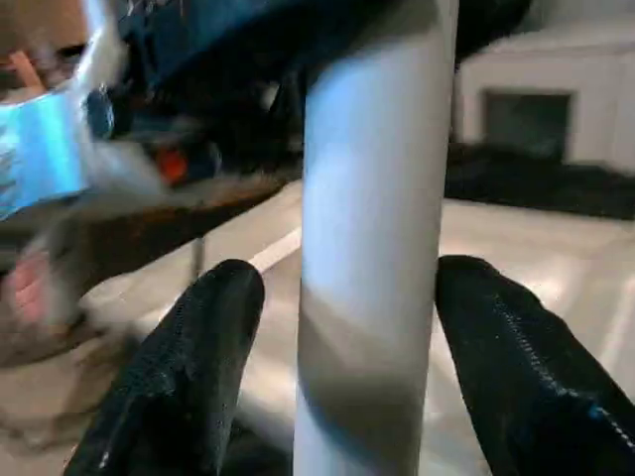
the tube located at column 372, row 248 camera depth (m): 0.083
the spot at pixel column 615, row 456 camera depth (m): 0.051
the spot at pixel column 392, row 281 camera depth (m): 0.085
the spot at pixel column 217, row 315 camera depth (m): 0.079
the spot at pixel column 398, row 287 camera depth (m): 0.085
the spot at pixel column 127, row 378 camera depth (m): 0.064
